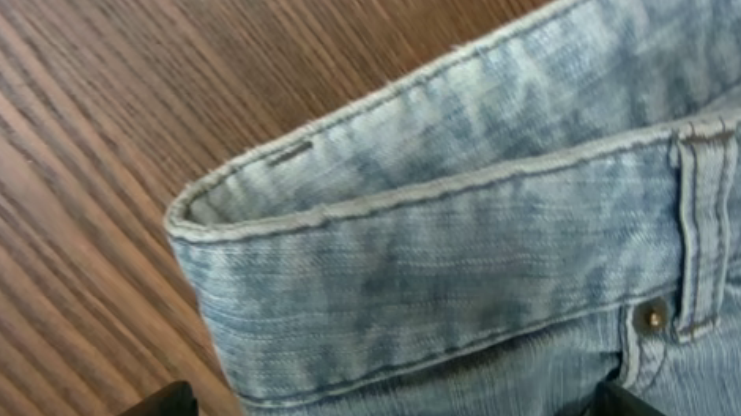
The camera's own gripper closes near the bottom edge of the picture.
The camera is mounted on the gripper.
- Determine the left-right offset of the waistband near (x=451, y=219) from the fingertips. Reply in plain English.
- The lateral move that lines the hand up with the waistband is 0.011 m to the right.
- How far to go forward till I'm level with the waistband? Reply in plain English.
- The forward offset of the waistband from the gripper's fingertips along the gripper's pointing direction is 0.014 m.
